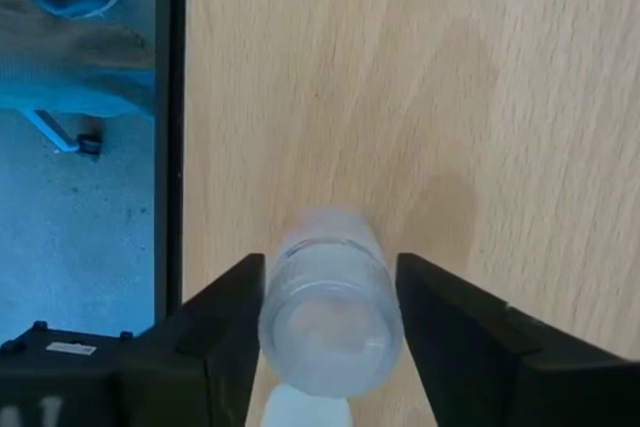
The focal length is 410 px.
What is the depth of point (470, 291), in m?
0.08
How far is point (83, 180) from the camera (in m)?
1.07
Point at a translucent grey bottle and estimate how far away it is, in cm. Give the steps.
Position in the image: (327, 307)
Edges: (263, 304), (398, 304)
Size in the image = 398 - 263 = 135 px
True size ~ 2.9 cm
Depth = focal length * true size / size in the image = 410 * 2.9 / 135 = 8.8 cm
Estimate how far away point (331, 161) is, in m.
0.14
